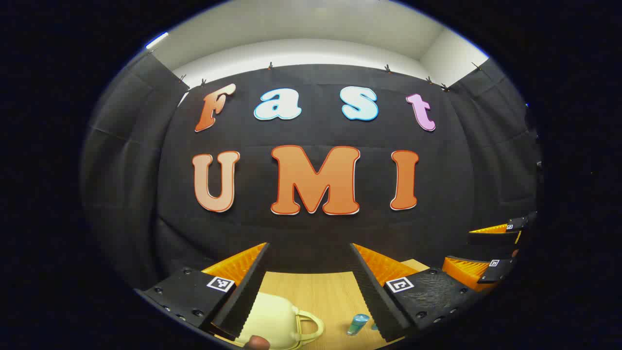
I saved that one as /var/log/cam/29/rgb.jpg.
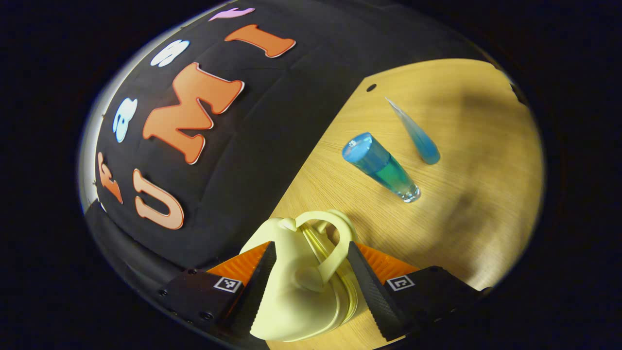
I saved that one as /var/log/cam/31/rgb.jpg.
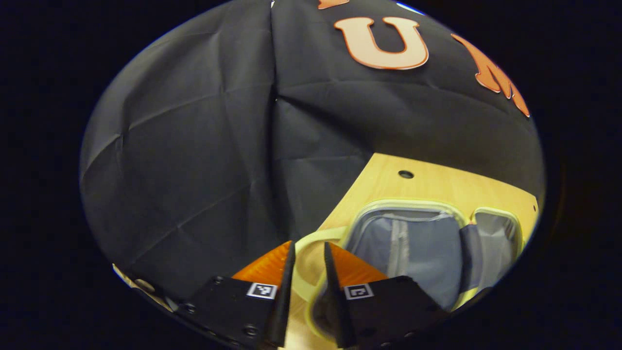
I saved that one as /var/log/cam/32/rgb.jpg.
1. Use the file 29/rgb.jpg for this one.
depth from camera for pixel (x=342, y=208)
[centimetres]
approximately 69.7 centimetres
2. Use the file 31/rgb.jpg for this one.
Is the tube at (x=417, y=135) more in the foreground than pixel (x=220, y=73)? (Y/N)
Y
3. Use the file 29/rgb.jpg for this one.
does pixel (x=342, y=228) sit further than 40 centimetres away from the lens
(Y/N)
Y
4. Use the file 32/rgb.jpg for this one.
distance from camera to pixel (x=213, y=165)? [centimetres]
approximately 56.4 centimetres
